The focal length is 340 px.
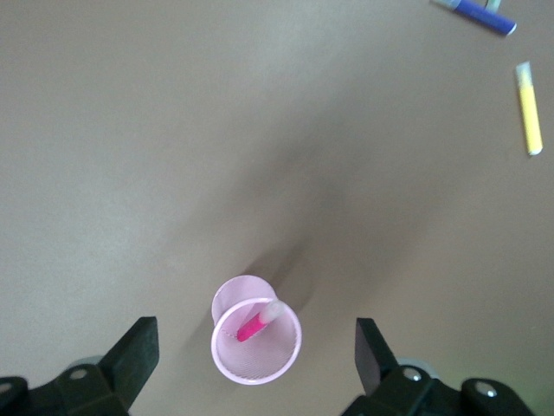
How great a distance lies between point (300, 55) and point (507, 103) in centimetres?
31.9

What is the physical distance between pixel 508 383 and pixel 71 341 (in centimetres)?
62.8

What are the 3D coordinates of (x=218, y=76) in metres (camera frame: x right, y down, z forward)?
(-0.071, -0.158, 0.393)

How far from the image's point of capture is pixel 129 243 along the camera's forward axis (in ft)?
1.26

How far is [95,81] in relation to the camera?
0.36 metres

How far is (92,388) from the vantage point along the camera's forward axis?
96mm

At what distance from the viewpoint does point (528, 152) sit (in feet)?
1.64

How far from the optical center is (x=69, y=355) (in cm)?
37.9

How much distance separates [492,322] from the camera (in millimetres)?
510

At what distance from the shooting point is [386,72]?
1.447 feet

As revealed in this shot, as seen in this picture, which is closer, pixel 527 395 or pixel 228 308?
pixel 228 308

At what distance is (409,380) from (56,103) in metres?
0.41

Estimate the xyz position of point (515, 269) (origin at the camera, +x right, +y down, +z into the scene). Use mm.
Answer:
(363, 90, 512)

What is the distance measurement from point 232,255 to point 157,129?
171mm

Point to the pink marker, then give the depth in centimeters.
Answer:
(257, 321), 35.3 centimeters

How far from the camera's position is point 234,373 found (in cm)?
32.6

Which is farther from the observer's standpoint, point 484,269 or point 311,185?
point 484,269

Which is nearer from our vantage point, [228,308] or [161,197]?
[228,308]
